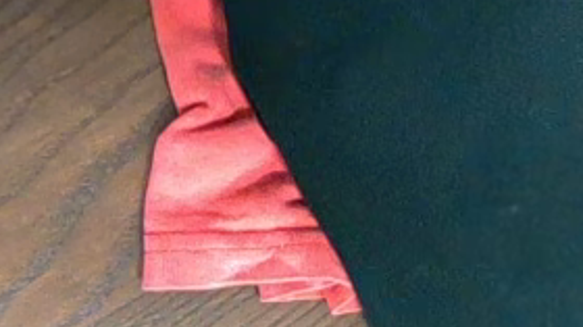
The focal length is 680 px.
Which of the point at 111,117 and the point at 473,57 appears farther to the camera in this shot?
the point at 473,57

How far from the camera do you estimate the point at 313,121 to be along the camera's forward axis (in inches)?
9.14

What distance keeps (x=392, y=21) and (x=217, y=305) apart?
0.113 metres

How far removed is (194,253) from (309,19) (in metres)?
0.087

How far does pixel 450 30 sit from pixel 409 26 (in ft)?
0.051

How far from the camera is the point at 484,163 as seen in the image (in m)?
0.250

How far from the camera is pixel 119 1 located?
0.731ft

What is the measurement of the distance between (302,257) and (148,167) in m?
0.059

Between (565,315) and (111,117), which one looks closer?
(111,117)

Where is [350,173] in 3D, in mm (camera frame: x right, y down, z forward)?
(19, 4, 235)

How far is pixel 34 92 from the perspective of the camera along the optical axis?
211 millimetres

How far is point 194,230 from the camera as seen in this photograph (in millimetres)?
218

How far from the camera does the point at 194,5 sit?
0.225 metres

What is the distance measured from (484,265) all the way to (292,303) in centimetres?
7.0

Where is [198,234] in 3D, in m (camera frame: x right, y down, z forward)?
(-0.031, 0.023, 0.218)

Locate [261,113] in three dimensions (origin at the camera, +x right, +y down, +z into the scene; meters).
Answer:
(-0.011, -0.016, 0.227)

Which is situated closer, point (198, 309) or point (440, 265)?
point (198, 309)

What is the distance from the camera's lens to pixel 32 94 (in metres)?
0.211

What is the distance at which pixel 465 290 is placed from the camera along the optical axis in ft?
0.801

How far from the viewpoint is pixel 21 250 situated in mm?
204
